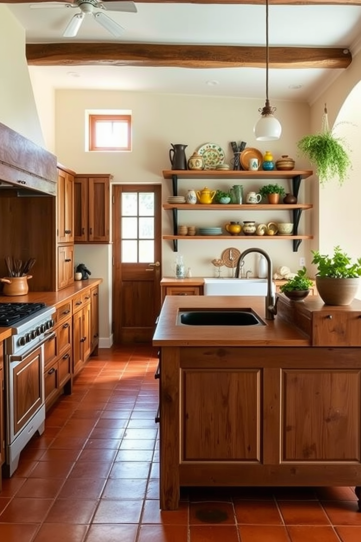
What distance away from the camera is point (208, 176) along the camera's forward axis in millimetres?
5395

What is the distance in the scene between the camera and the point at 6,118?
3244mm

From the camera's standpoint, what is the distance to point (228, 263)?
5559 millimetres

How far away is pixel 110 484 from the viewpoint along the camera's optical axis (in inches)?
97.5

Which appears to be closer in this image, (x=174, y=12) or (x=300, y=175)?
(x=174, y=12)

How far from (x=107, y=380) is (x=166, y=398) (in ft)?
7.59

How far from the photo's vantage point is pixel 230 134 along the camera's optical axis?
5.48 metres

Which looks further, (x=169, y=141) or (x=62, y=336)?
(x=169, y=141)

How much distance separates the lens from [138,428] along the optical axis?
3223 mm

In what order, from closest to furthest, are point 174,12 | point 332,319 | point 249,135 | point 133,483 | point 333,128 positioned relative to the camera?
point 332,319 → point 133,483 → point 174,12 → point 333,128 → point 249,135

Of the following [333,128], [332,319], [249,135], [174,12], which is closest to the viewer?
[332,319]

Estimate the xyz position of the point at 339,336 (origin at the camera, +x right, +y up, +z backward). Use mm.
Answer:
(747, -308, -2123)

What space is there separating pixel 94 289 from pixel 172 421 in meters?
3.22

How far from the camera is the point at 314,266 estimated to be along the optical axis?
5320mm

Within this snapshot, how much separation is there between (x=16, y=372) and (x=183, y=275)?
10.2 ft

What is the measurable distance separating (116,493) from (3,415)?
0.74 m

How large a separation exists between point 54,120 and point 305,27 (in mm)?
3094

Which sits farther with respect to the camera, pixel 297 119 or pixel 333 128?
pixel 297 119

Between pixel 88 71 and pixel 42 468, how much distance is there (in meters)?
3.93

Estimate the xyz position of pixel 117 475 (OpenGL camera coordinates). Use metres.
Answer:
(-0.36, -1.16, -2.57)

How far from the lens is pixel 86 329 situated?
4.68 metres

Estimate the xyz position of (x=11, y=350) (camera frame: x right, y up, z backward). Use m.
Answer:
(-0.93, -0.44, -2.50)

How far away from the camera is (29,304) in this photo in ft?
10.7
